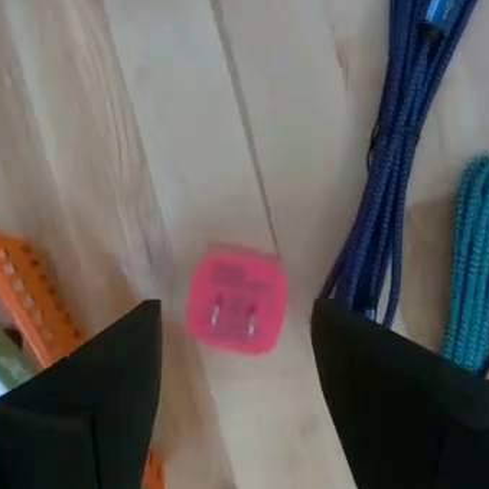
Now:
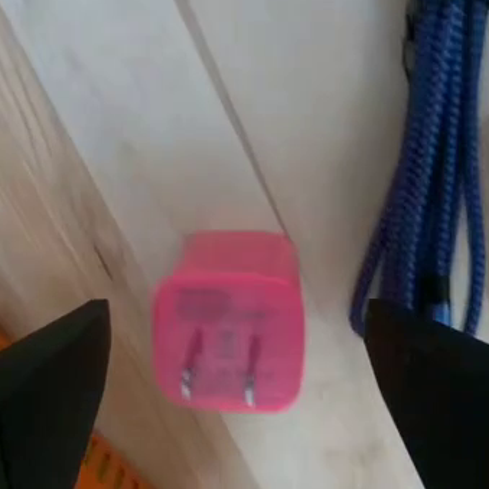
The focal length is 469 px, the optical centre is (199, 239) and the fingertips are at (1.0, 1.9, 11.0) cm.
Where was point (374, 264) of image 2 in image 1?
[333, 281]
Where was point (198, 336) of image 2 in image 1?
[219, 298]
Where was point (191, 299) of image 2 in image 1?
[219, 272]
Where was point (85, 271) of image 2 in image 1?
[133, 255]
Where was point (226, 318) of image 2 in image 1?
[239, 289]
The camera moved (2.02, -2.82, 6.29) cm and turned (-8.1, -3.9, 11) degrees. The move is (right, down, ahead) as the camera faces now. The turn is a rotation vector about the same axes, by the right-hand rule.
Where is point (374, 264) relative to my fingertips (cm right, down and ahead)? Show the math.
Same point in image 1: (333, 281)
Lens distortion: small
With the camera's turn undone = (333, 281) rotated by (8.1, 3.9, -11) degrees = (368, 185)
Disparity in y = 185 - 264 = -79 px
Pixels from centre = 185 - 239 = -54 px
Depth = (focal length * move down - pixels from centre * move ahead) / disparity = (469 * (-2.82) - (-54) * 6.29) / (-79) = (-1322.58 - (-339.66)) / (-79) = -982.92 / (-79) = 12.4 cm
Right of the camera = (x - centre x) * depth / focal length = (374 - 199) * 12.4 / 469 = 4.6 cm
Down from the camera = (y - centre y) * depth / focal length = (264 - 239) * 12.4 / 469 = 0.7 cm
From the fingertips = (right, down, depth) - fingertips = (4.6, 0.7, 12.4) - (1.0, 1.9, 11.0) = (3.6, -1.2, 1.4) cm
Would closing now pinch that exact spot? no
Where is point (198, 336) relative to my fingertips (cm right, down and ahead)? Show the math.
Same point in image 1: (219, 298)
Lens distortion: small
With the camera's turn undone = (219, 298) rotated by (8.1, 3.9, -11) degrees = (255, 224)
Disparity in y = 224 - 336 = -112 px
Pixels from centre = 224 - 239 = -15 px
Depth = (focal length * move down - pixels from centre * move ahead) / disparity = (469 * (-2.82) - (-15) * 6.29) / (-112) = (-1322.58 - (-94.35)) / (-112) = -1228.23 / (-112) = 11.0 cm
Right of the camera = (x - centre x) * depth / focal length = (198 - 199) * 11.0 / 469 = 0.0 cm
Down from the camera = (y - centre y) * depth / focal length = (336 - 239) * 11.0 / 469 = 2.3 cm
From the fingertips = (right, down, depth) - fingertips = (0.0, 2.3, 11.0) - (1.0, 1.9, 11.0) = (-1.0, 0.4, 0.0) cm
Would closing now pinch that exact spot? yes
